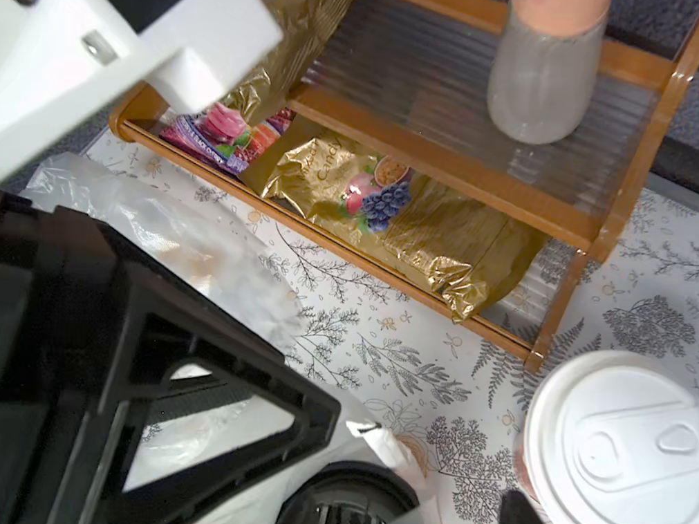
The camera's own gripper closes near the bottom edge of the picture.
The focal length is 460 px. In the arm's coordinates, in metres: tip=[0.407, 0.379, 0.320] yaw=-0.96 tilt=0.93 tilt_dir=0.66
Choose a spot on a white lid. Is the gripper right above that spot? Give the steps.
White lid: pixel (624, 448)
Spot straight below the gripper: (428, 507)
Gap right in the picture ~ 0.093 m
Gap up in the picture ~ 0.024 m
Picture right, in the arm's axes = (cos(yaw), sin(yaw)) = (cos(-0.96), sin(-0.96)) = (0.574, -0.819)
Picture up, in the arm's axes = (-sin(yaw), cos(yaw)) = (0.819, 0.574)
Move = gap right * picture right + gap up * picture up = 0.093 * (0.574, -0.819) + 0.024 * (0.819, 0.574) = (0.073, -0.062) m
Target = tip + move = (0.407, 0.379) + (0.073, -0.062) = (0.480, 0.317) m
Distance to move = sqrt(0.073**2 + (-0.062)**2) = 0.096 m
Lined up (within 0.02 m)? 0.096 >= 0.02, so no
